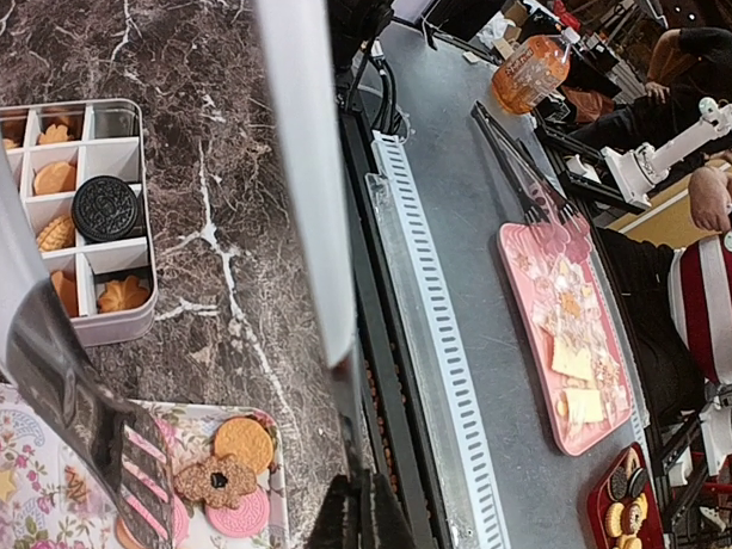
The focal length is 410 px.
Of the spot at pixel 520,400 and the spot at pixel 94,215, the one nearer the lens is the spot at pixel 94,215.
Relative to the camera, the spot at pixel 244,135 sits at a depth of 38.3 cm.
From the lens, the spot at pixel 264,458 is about 25.9 cm away.
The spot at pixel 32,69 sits 28.5 cm from the camera.
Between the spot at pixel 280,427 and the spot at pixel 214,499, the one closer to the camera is the spot at pixel 214,499.
